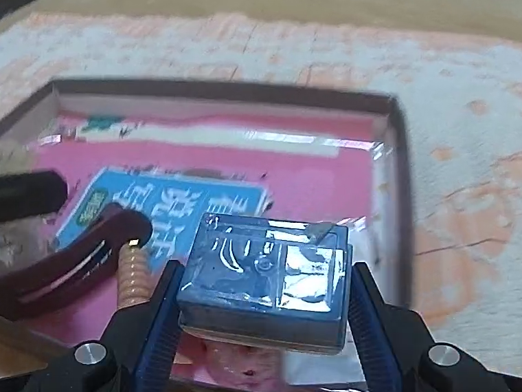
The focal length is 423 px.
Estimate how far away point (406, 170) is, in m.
0.229
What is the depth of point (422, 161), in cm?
28.2
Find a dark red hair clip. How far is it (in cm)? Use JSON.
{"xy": [65, 260], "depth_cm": 19.3}
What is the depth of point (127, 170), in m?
0.292
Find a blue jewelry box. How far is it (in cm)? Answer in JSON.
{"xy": [268, 278], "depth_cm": 10.3}
